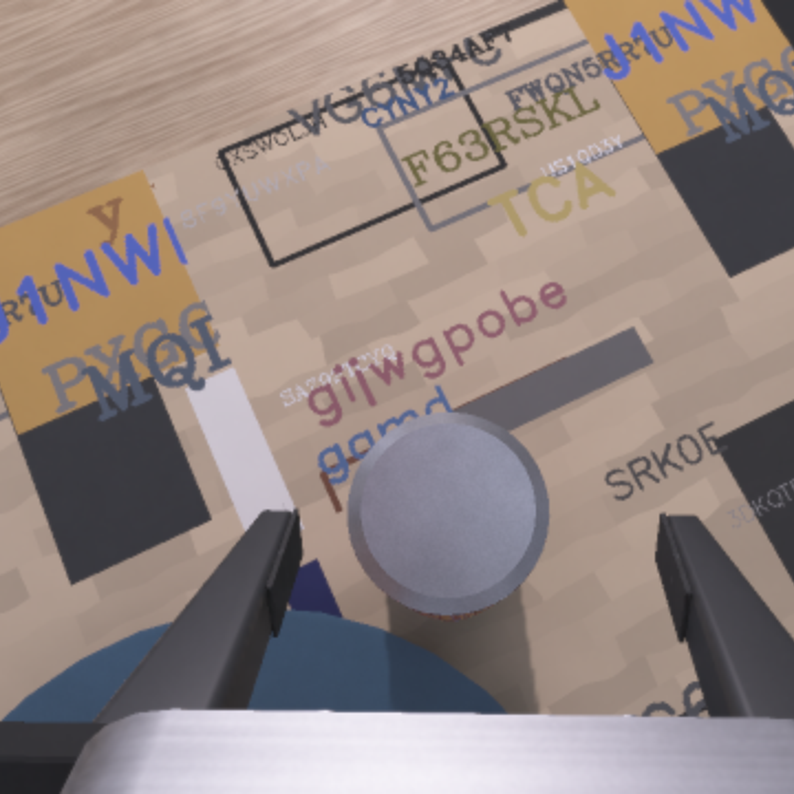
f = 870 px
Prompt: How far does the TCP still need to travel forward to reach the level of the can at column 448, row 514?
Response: 61 mm

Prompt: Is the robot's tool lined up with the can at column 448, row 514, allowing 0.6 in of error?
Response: No

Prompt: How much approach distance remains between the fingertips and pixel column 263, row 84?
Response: 306 mm

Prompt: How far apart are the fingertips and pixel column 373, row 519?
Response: 75 mm

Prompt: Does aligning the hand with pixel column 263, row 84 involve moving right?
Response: No

